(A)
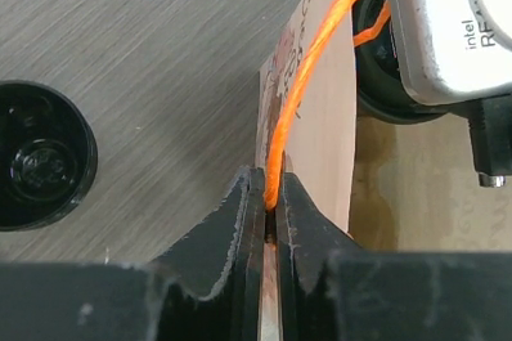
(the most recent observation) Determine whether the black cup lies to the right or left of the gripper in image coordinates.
left
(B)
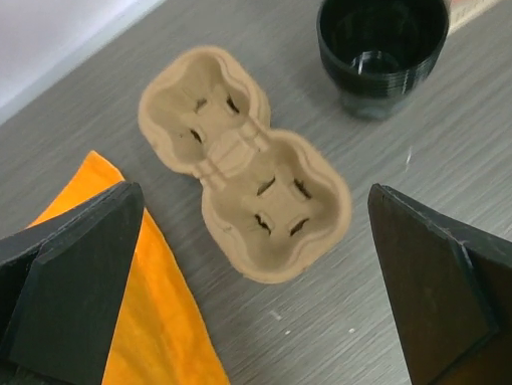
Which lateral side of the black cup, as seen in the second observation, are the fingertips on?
left
